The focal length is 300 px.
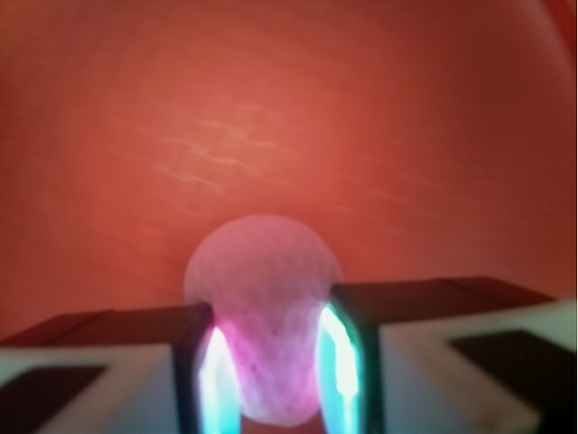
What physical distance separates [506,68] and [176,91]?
11.2 centimetres

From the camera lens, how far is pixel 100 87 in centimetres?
8.9

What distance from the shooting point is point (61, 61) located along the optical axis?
86mm

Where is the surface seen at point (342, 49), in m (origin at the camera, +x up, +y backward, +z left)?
(0.055, -0.093, -0.022)

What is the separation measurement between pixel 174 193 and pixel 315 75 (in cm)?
5.8

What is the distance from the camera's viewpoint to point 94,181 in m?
0.090

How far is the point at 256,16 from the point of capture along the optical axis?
0.297ft

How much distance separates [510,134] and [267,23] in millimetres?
90

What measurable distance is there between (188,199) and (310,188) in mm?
39

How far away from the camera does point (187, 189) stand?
95 mm

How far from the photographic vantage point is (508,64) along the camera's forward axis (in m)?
0.095

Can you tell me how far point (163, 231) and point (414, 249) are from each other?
81 millimetres

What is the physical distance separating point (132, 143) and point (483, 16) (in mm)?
126

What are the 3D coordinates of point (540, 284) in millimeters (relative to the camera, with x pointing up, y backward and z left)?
(-22, -98, -95)

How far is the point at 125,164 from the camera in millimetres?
92

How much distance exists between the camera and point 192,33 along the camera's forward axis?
0.090m

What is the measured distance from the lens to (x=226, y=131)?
0.095m

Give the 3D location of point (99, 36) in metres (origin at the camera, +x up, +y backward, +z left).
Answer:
(0.058, -0.087, 0.055)
